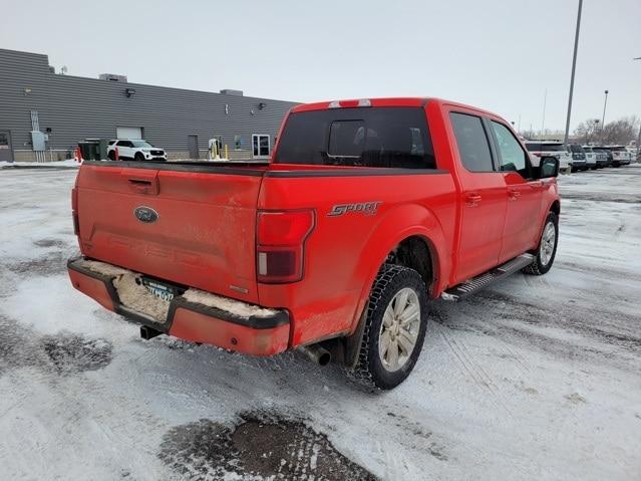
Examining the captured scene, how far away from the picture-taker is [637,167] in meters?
37.8

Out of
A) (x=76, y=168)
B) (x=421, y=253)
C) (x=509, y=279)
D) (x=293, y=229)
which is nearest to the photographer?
(x=293, y=229)

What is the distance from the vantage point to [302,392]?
127 inches

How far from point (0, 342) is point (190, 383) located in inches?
71.4

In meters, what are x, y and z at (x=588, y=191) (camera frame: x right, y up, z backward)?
(9.80, 1.80, -17.33)

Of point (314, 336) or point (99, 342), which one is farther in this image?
point (99, 342)

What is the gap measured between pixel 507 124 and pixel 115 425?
14.9 feet

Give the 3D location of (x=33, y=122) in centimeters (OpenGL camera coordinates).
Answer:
(-1919, 792, -3172)

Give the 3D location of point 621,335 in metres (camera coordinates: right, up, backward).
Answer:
(2.67, -0.84, -4.20)

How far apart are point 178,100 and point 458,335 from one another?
4087 cm

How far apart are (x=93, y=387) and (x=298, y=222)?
200 centimetres

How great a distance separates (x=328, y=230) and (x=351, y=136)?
1954mm

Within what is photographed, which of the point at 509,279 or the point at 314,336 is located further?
the point at 509,279

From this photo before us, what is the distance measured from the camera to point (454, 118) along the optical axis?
13.2ft

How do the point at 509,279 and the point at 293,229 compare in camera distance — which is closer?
the point at 293,229

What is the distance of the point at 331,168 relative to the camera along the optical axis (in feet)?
13.4

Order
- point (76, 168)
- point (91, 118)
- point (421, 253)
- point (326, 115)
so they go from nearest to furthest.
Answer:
point (421, 253)
point (326, 115)
point (76, 168)
point (91, 118)

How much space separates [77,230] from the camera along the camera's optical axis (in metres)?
3.56

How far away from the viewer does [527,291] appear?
5482mm

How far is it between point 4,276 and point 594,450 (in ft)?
20.2

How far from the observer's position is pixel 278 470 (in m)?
2.44

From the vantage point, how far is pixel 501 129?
16.2 feet

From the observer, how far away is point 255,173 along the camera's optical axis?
2.37 meters
